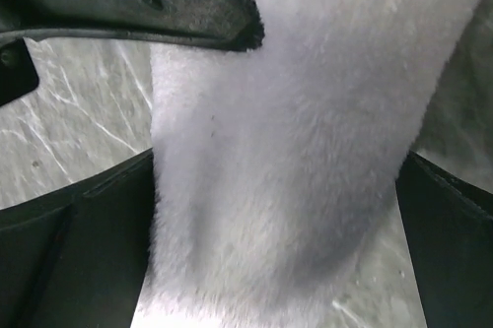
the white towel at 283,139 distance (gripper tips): 41 millimetres.
